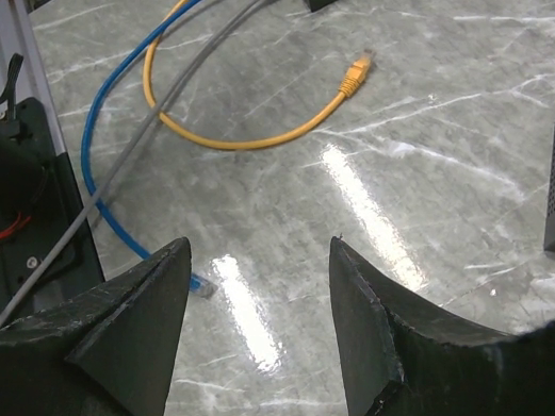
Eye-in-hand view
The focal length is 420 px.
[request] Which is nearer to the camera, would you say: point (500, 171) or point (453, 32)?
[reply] point (500, 171)
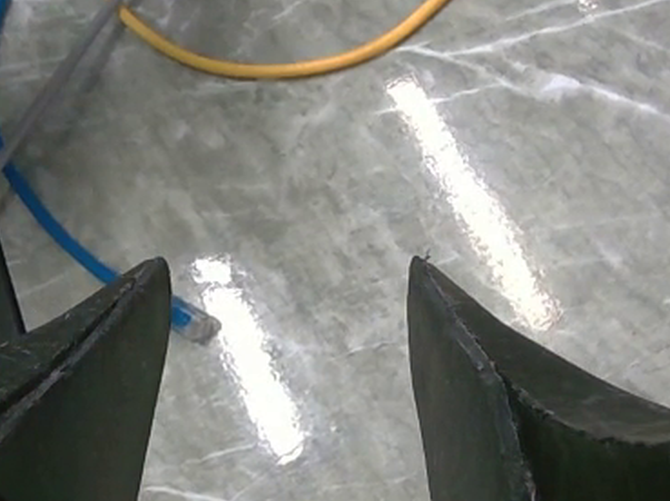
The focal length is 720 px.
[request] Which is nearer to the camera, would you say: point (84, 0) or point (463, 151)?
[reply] point (463, 151)
